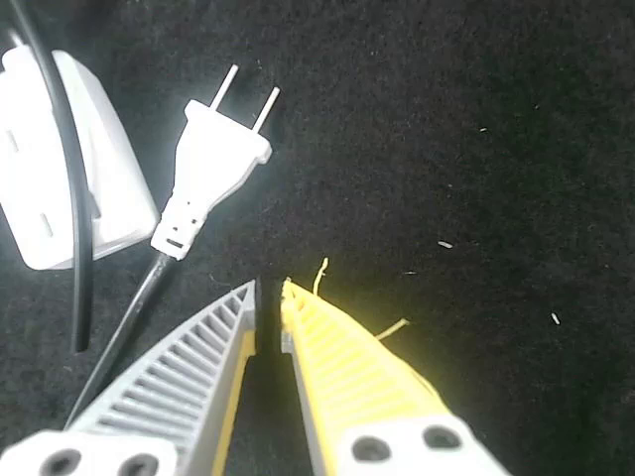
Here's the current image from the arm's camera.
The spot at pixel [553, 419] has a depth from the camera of 131 millimetres.
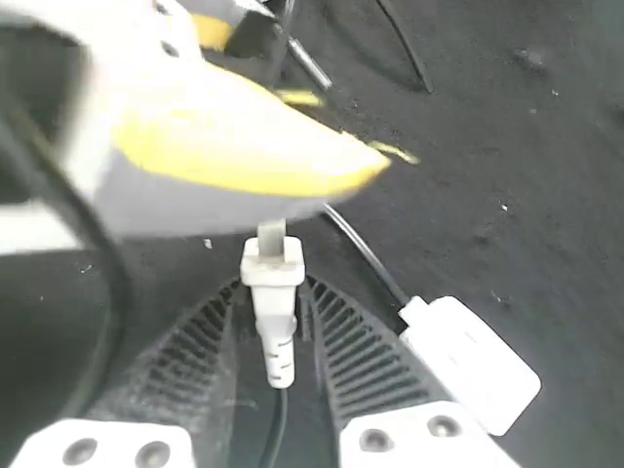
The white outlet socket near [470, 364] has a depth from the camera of 166 millimetres.
